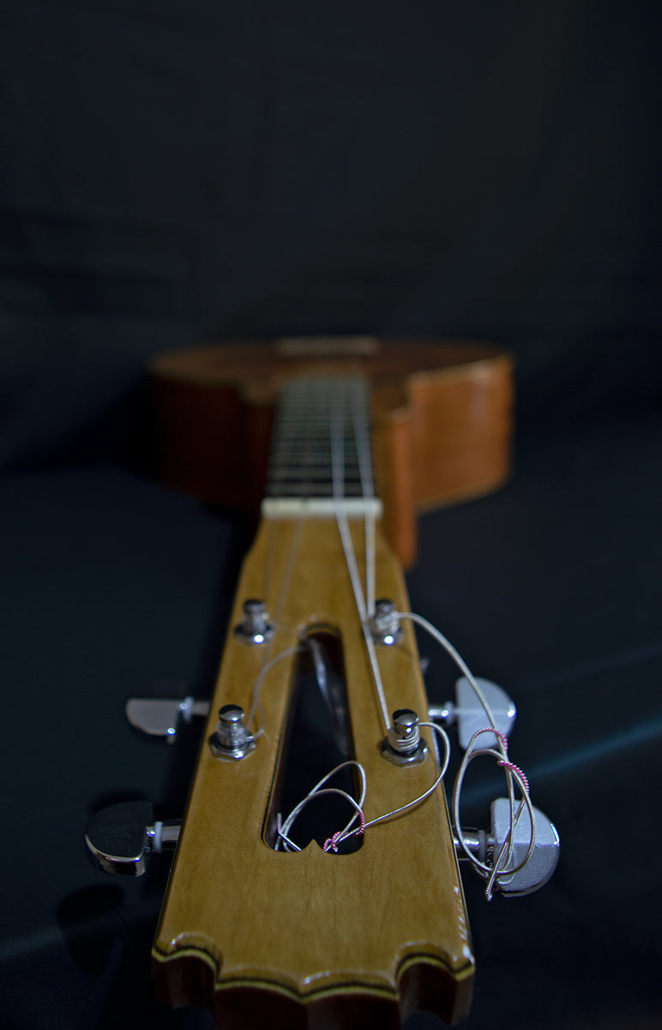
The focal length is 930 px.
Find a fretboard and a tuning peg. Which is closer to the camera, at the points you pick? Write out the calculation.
Fretboard: at (320, 449), depth ≈ 44.5 cm
Tuning peg: at (520, 848), depth ≈ 23.5 cm
Compare the depths: 23.5 < 44.5
Answer: tuning peg
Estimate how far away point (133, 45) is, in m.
0.596
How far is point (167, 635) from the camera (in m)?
0.390
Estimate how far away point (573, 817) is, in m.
0.303
